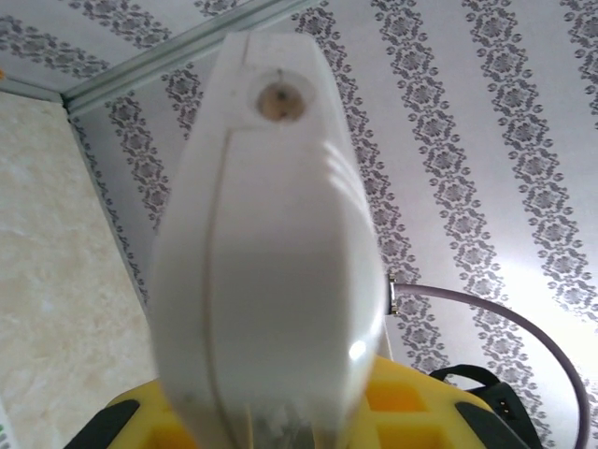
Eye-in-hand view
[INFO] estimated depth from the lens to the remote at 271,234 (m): 0.05
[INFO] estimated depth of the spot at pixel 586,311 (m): 0.63
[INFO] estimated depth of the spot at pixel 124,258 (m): 0.71
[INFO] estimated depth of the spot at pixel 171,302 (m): 0.05
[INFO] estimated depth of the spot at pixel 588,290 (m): 0.62
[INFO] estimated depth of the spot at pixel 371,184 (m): 0.66
